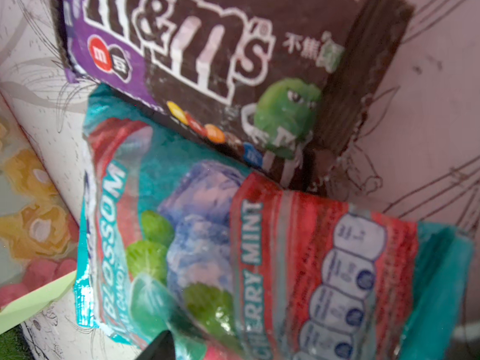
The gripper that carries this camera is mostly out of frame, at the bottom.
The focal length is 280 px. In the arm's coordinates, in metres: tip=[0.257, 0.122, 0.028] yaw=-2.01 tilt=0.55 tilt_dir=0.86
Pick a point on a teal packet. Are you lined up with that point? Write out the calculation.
Teal packet: pixel (303, 293)
Spot straight below the gripper: (282, 348)
Gap right in the image ≈ 0.013 m
Gap up in the image ≈ 0.035 m
Image right, in the arm's axes = (cos(yaw), sin(yaw)) = (cos(-2.01), sin(-2.01)) = (-0.425, -0.905)
Image up, in the arm's axes = (-sin(yaw), cos(yaw)) = (0.905, -0.425)
Move = gap right · image right + gap up · image up = 0.013 · (-0.425, -0.905) + 0.035 · (0.905, -0.425) = (0.026, -0.027) m
New position = tip + move = (0.257, 0.122) + (0.026, -0.027) = (0.283, 0.095) m
Distance to move = √(0.026² + (-0.027)²) = 0.037 m
Lined up (within 0.02 m)? 0.037 ≥ 0.02, so no
